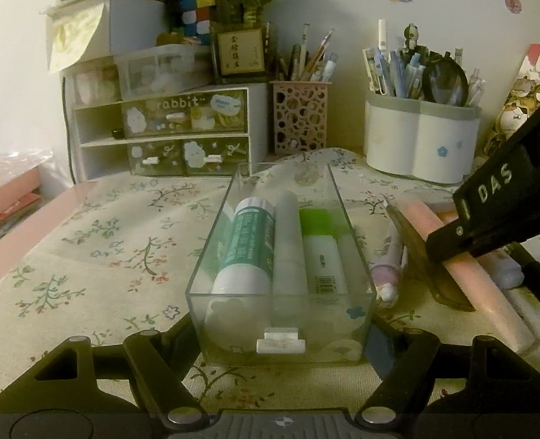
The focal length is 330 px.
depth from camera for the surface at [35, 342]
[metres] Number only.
0.142
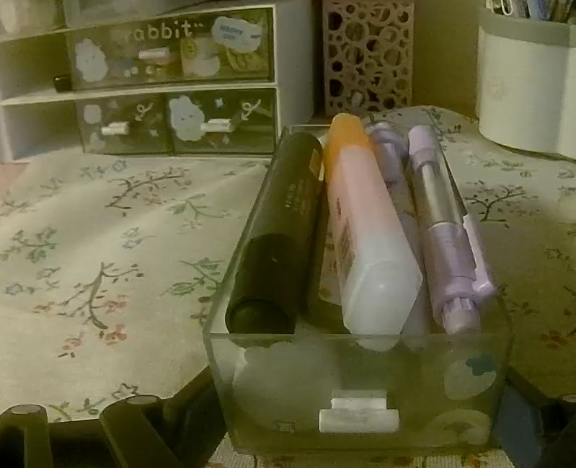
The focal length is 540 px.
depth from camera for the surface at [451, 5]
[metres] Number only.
0.403
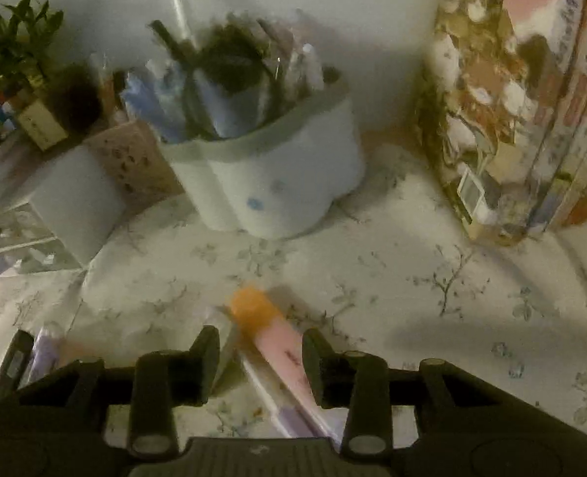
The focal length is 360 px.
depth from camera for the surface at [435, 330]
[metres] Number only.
0.186
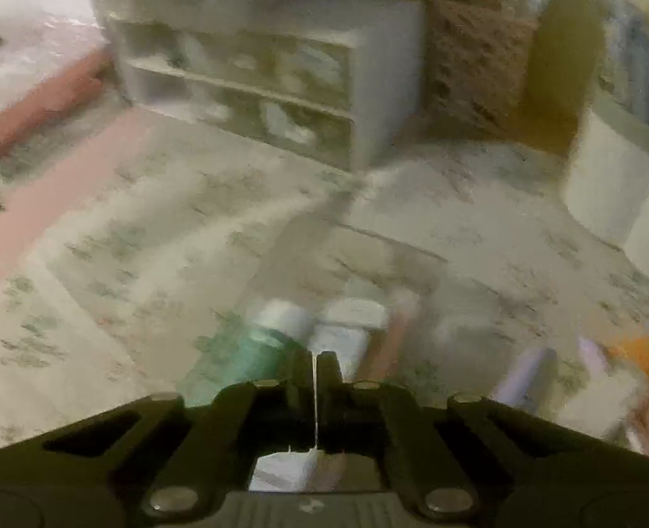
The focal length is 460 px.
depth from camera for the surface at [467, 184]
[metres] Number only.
0.287
